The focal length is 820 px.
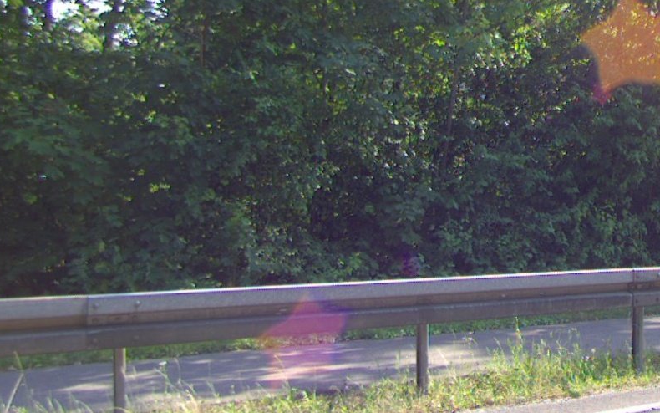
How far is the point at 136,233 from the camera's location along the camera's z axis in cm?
935

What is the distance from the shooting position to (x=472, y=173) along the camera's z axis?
9702mm

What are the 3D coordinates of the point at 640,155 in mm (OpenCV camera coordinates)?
(4246, -659, 10761)

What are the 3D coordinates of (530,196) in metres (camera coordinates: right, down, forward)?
(2.67, -0.13, 10.73)

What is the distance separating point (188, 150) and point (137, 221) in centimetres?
92

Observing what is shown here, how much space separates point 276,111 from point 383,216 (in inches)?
95.4

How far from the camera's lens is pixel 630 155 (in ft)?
35.2

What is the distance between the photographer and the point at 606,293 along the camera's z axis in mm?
6284

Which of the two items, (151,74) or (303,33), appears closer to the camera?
(303,33)

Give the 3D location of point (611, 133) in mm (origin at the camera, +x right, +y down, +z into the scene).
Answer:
(3727, -936, 10520)

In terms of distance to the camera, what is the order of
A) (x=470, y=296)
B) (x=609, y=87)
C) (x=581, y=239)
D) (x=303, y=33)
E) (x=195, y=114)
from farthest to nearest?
(x=609, y=87) → (x=581, y=239) → (x=303, y=33) → (x=195, y=114) → (x=470, y=296)

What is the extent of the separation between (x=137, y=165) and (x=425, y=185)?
3.32 metres

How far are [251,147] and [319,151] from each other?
235 cm

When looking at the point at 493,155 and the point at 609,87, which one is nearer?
the point at 493,155

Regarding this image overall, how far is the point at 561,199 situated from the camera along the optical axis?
10.5 metres

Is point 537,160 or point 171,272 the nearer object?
point 171,272

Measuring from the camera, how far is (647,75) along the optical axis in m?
10.4

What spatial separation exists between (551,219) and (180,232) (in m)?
4.47

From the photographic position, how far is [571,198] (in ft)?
36.3

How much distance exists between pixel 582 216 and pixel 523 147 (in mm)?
1160

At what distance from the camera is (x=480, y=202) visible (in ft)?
33.0

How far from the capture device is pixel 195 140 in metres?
8.45

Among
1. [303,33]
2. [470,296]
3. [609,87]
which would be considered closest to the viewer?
[470,296]
